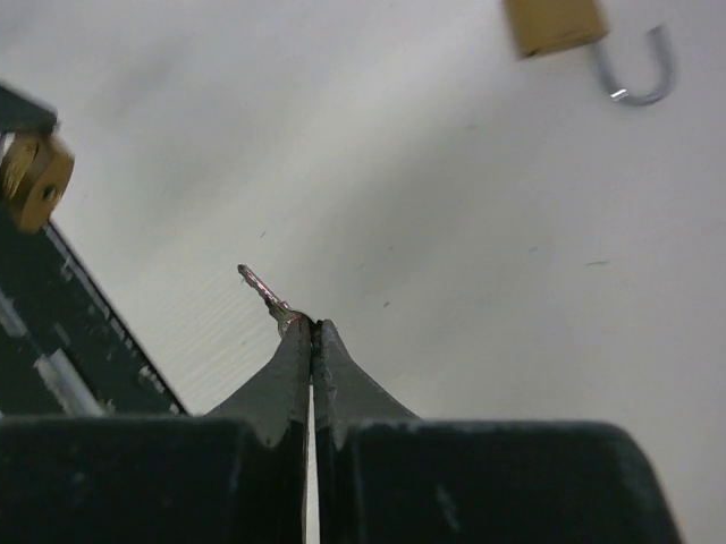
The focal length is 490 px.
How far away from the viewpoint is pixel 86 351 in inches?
14.25

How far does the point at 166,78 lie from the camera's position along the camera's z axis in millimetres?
391

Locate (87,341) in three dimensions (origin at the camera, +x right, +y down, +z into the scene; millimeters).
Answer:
(-215, 55, 363)

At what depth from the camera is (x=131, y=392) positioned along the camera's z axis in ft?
1.178

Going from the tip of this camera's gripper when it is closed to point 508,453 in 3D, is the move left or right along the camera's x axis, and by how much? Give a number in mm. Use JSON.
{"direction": "right", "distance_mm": 25}

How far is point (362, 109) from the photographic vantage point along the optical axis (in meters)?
0.389

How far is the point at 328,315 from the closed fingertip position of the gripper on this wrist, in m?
0.221

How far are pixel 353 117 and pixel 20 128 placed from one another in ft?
0.838

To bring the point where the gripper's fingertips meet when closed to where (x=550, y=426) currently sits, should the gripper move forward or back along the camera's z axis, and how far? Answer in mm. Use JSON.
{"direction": "back", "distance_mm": 113}

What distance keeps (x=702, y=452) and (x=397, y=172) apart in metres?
0.292

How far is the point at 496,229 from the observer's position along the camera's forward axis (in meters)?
0.378

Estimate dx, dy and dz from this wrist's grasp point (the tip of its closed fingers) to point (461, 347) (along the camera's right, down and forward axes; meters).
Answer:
(0.087, 0.038, 0.219)

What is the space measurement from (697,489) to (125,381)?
417 millimetres

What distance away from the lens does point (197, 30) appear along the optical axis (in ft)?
1.300

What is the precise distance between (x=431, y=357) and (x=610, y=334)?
12.9 centimetres

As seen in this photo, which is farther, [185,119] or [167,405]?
[185,119]

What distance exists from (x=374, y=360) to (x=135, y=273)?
0.198 m

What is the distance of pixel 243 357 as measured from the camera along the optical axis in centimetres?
36.4

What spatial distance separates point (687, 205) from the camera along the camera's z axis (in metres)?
0.381

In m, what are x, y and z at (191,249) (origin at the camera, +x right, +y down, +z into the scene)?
(-0.135, -0.017, 0.374)

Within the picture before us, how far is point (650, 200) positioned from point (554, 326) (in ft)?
0.391

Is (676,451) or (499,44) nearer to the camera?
(676,451)

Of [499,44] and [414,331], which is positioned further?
[499,44]

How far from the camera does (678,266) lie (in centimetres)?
37.6

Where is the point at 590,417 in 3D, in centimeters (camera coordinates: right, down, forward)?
(16.1, 10.4, 36.3)
